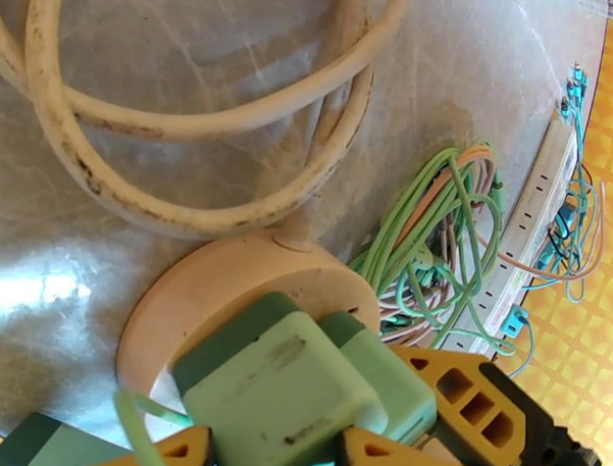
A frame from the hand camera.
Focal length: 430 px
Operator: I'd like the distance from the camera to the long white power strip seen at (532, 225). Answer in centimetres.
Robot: Approximately 36.7 cm
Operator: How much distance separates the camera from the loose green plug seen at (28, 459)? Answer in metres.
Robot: Approximately 0.087 m
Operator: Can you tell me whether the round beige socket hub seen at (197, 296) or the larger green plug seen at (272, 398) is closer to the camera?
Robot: The larger green plug
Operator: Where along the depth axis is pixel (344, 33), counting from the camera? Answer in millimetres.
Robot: Approximately 128 mm
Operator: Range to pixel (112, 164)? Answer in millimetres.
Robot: Approximately 104 mm
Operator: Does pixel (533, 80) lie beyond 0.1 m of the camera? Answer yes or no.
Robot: Yes
